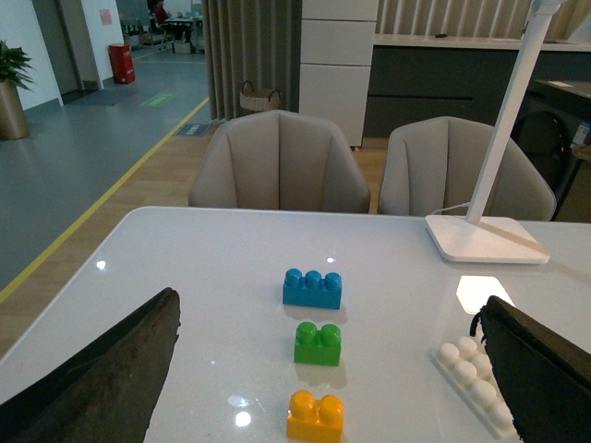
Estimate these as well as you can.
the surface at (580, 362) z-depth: 73 mm.
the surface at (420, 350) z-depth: 541 mm.
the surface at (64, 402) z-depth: 60 mm.
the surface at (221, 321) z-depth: 582 mm.
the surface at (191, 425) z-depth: 433 mm.
